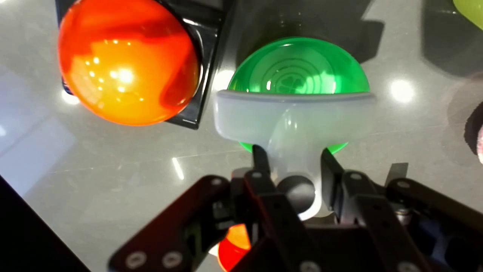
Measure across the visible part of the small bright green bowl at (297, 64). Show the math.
Physical size ≈ 9.7 cm
Edges: (239, 65), (360, 65)
Size in the image = 360 - 239 = 121 px
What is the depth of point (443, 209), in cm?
10.4
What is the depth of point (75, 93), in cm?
17.7
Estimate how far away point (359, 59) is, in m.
0.25
